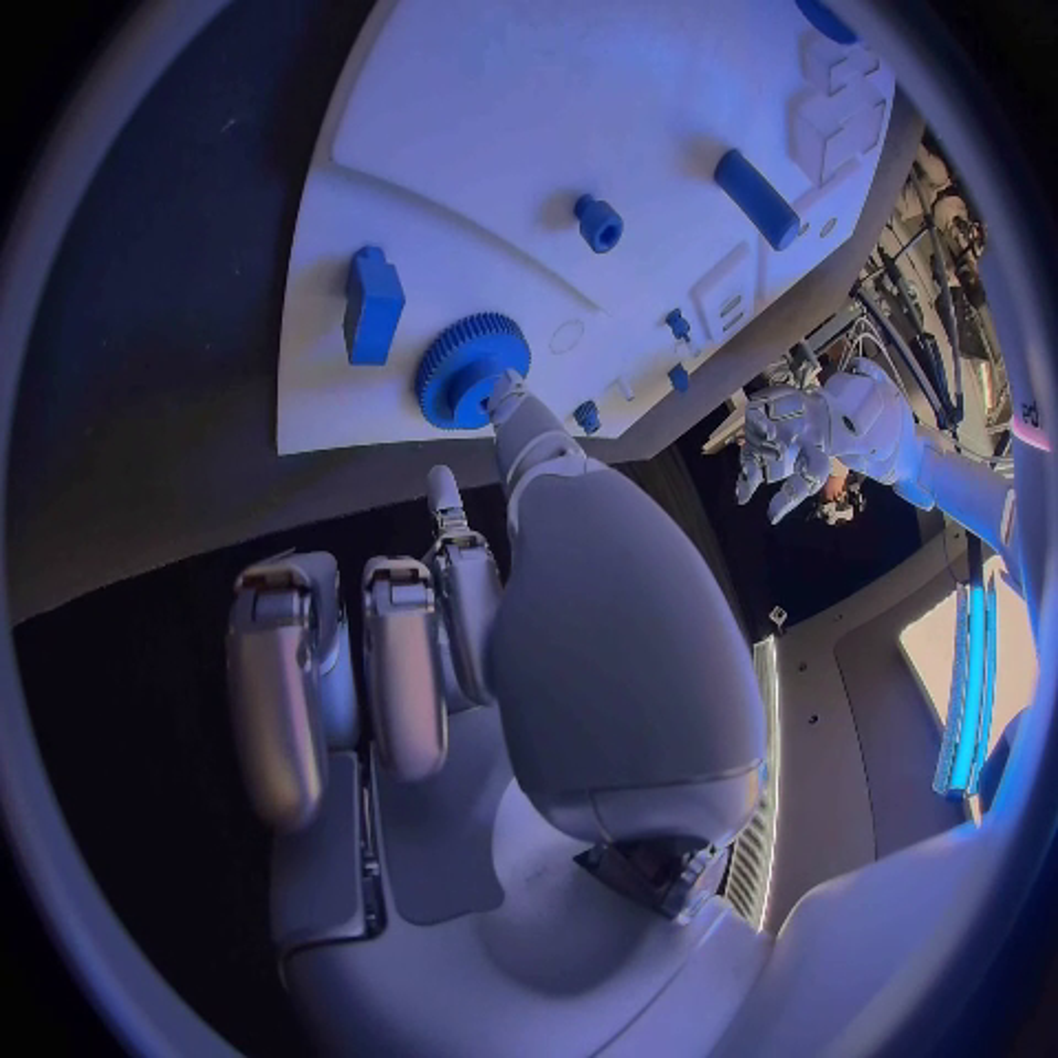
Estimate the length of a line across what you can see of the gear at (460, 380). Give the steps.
Physical size: about 5.6 cm
Endpoints: (429, 423), (509, 317)
Size in pixels = sqrt((509 - 429)^2 + (423 - 317)^2) = 133 px
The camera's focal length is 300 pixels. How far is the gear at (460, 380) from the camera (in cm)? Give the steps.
Distance = focal length * physical size / size in pixels = 300 * 5.6 / 133 = 12.6 cm
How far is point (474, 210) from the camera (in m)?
0.07
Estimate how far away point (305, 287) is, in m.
0.07
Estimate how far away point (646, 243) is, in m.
0.11
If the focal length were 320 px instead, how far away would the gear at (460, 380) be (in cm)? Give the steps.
Distance = focal length * physical size / size in pixels = 320 * 5.6 / 133 = 13.5 cm
